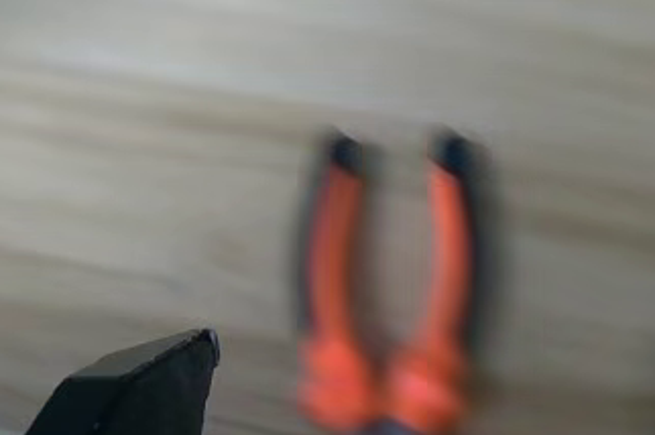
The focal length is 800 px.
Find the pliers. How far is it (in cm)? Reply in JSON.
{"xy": [389, 415], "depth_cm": 21.2}
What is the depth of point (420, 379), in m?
0.214
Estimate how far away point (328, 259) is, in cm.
23.6
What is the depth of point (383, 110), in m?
0.279
